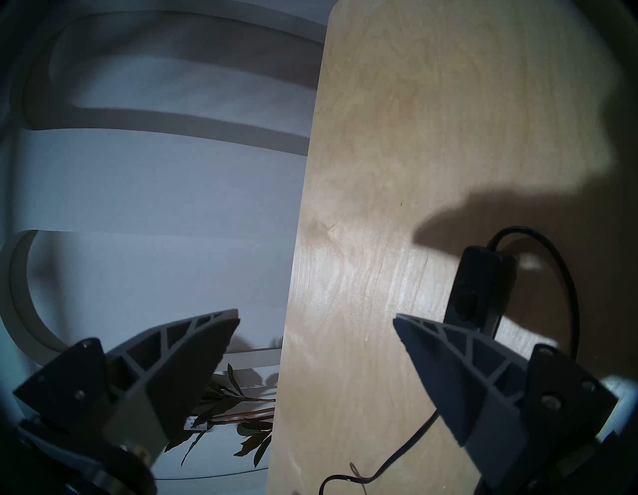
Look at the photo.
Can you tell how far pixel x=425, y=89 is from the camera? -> About 16.5cm.
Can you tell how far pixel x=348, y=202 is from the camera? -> About 26.1cm.
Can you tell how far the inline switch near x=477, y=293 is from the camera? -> About 11.1cm.
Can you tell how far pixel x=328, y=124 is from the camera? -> About 30.7cm.
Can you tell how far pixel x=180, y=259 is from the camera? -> About 134.7cm.
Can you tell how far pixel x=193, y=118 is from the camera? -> About 127.5cm.
